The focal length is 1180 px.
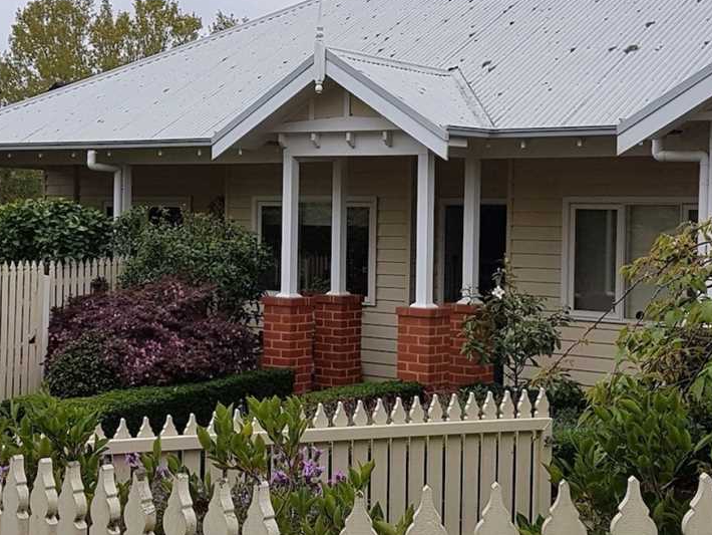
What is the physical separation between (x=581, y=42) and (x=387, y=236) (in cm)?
362

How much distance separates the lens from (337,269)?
14891 mm

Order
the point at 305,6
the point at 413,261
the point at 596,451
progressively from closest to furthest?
the point at 596,451 < the point at 413,261 < the point at 305,6

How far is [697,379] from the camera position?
5235 millimetres

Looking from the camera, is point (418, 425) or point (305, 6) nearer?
point (418, 425)

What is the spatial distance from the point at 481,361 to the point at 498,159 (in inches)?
130

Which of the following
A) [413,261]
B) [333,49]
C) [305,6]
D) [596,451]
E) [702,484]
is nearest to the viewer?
[702,484]

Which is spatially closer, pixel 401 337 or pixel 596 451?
pixel 596 451

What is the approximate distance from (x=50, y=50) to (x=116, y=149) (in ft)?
119

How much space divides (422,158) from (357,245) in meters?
3.74

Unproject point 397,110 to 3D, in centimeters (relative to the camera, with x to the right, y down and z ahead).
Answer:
(45, -167, 1262)

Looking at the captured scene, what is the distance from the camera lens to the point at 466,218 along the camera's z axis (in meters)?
13.5

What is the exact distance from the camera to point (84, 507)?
4.40 meters

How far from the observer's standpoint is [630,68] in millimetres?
14143

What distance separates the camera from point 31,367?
46.0 feet

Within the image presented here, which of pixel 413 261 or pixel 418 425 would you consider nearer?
pixel 418 425

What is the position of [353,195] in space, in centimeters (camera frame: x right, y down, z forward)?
(-3, -100, 1637)

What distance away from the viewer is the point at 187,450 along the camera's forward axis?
20.5 ft

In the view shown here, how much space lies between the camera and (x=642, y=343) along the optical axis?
231 inches

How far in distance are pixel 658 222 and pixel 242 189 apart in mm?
6600

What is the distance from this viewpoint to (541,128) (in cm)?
1282

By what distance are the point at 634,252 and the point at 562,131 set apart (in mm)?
2092

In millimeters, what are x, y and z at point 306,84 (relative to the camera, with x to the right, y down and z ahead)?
(-556, -2044, 13208)
